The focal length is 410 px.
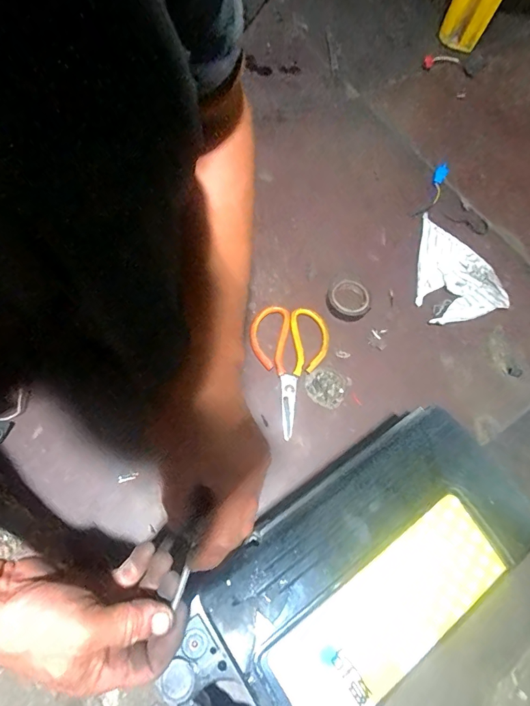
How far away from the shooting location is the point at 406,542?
35.8 centimetres

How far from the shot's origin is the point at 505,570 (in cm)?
36.3

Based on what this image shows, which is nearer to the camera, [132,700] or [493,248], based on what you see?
[132,700]

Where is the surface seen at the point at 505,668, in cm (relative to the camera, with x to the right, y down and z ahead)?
(24.7, 32.4, 41.6)

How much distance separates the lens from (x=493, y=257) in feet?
2.139

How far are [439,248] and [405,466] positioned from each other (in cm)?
40.3

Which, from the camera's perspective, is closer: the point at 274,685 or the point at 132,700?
the point at 274,685

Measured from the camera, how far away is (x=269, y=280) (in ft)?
1.944

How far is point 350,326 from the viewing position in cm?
56.4

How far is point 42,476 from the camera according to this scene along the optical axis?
0.450 metres

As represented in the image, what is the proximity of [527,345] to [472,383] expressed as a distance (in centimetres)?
10.8

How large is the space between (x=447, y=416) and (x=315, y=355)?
0.590 feet

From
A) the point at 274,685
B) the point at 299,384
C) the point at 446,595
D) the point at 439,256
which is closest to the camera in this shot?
the point at 274,685

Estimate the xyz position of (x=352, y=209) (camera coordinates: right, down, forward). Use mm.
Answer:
(148, -242, 683)

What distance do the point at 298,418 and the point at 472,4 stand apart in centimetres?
102.1

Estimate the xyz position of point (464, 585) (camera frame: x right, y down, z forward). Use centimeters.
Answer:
(17.3, 20.2, 35.3)

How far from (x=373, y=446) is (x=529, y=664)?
28.3cm

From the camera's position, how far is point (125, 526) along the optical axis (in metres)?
0.441

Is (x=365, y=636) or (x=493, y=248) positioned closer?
(x=365, y=636)

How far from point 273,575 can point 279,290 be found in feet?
1.213

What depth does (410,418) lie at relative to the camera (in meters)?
0.418

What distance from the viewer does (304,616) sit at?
332 millimetres

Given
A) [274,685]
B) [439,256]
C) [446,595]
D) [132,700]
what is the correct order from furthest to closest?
[439,256] → [132,700] → [446,595] → [274,685]
